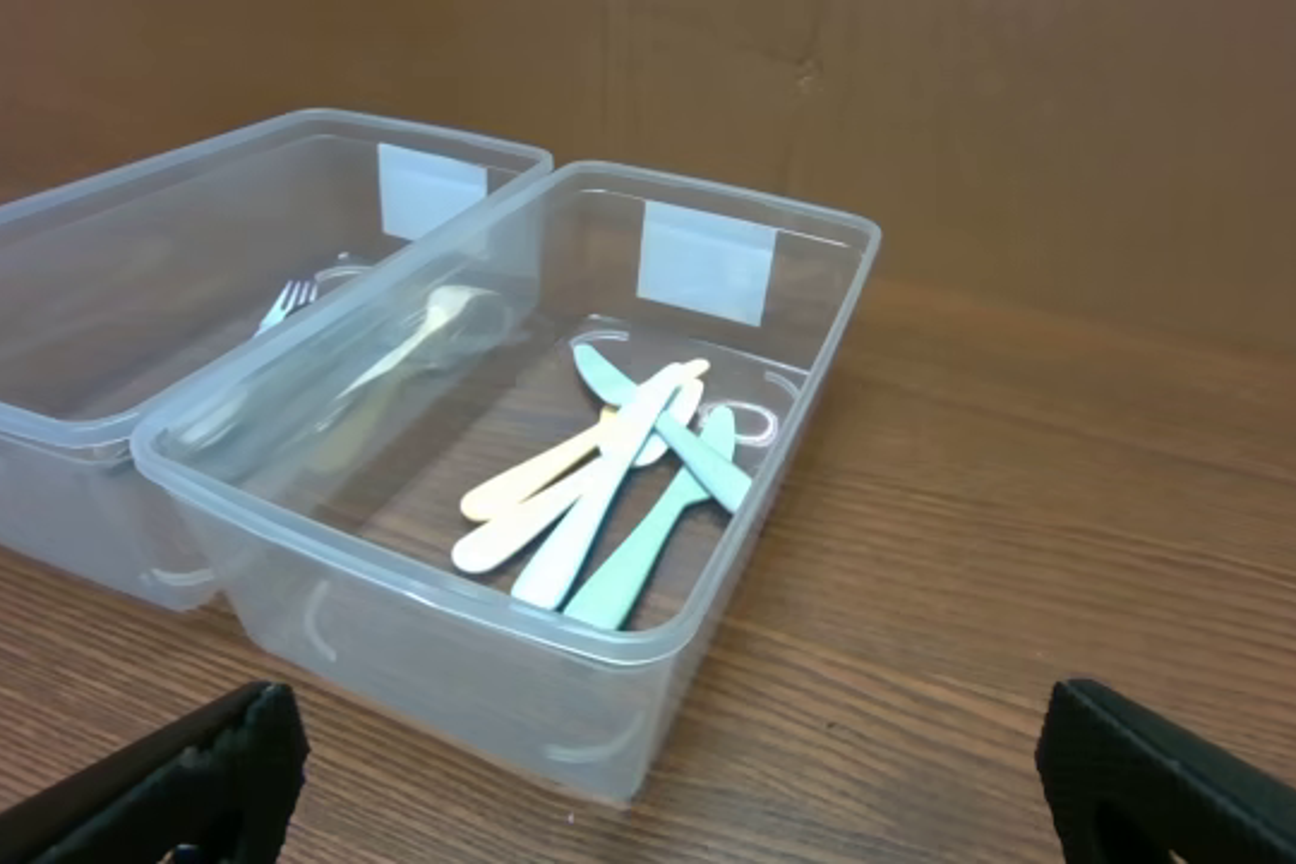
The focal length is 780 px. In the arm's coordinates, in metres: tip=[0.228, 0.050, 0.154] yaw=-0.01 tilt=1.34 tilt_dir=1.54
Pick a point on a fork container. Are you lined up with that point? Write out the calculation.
Fork container: pixel (90, 289)
Where the gripper would land if lowered vertically: below the picture
Gap right in the picture: about -0.289 m
Gap up in the picture: about 0.302 m
Picture right, in the arm's axes = (cos(yaw), sin(yaw)) = (cos(-0.01), sin(-0.01)) = (1.000, -0.010)
Picture up, in the arm's axes = (-sin(yaw), cos(yaw)) = (0.010, 1.000)
Move = gap right * picture right + gap up * picture up = -0.289 * (1.000, -0.010) + 0.302 * (0.010, 1.000) = (-0.286, 0.305) m
New position = tip + move = (0.228, 0.050) + (-0.286, 0.305) = (-0.058, 0.355) m
Length of the move = sqrt((-0.286)^2 + 0.305^2) = 0.418 m
Lined up (within 0.02 m)? 0.418 >= 0.02, so no
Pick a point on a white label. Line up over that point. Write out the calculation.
White label: pixel (704, 267)
Where the gripper would land if lowered vertically: below the picture
Gap right in the picture: about 0.031 m
Gap up in the picture: about 0.376 m
Picture right, in the arm's axes = (cos(yaw), sin(yaw)) = (cos(-0.01), sin(-0.01)) = (1.000, -0.010)
Picture up, in the arm's axes = (-sin(yaw), cos(yaw)) = (0.010, 1.000)
Move = gap right * picture right + gap up * picture up = 0.031 * (1.000, -0.010) + 0.376 * (0.010, 1.000) = (0.035, 0.376) m
New position = tip + move = (0.228, 0.050) + (0.035, 0.376) = (0.263, 0.426) m
Length of the move = sqrt(0.035^2 + 0.376^2) = 0.378 m
Lined up already (within 0.02 m)? 0.378 >= 0.02, so no
